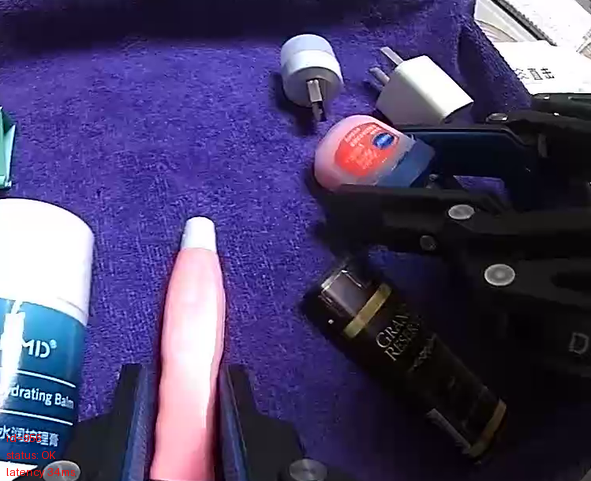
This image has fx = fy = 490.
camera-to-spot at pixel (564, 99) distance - 16.4 cm
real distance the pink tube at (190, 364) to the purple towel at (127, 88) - 10.8 cm
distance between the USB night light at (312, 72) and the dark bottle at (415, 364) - 10.6 cm
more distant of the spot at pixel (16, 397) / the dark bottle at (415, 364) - The dark bottle at (415, 364)
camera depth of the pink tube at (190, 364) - 11.4 cm
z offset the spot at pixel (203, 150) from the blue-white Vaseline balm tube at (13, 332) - 7.8 cm
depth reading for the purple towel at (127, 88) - 16.6 cm
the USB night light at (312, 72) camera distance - 17.0 cm
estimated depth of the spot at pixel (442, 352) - 13.9 cm
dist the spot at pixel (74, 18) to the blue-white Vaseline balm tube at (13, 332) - 13.0 cm
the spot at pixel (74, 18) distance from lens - 15.6 cm
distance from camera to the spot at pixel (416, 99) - 17.8 cm
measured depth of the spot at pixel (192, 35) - 18.3 cm
